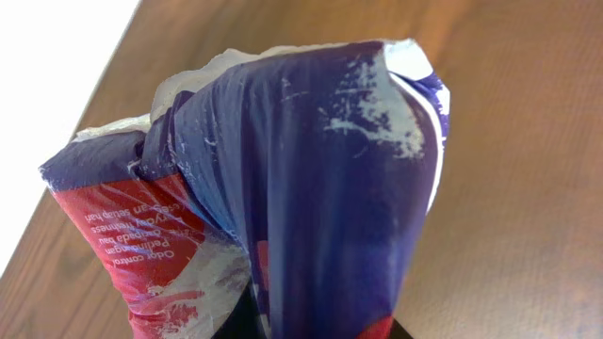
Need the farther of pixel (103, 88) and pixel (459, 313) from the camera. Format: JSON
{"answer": "pixel (103, 88)"}
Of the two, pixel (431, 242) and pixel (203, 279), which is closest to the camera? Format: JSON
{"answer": "pixel (203, 279)"}
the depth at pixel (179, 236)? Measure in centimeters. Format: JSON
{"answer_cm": 8.7}
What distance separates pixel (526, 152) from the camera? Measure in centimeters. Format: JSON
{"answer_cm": 22.1}
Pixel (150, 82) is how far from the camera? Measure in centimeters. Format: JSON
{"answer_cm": 33.0}
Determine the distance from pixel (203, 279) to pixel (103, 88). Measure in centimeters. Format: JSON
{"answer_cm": 34.5}
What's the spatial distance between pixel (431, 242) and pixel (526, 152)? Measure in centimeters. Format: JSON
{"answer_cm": 9.5}
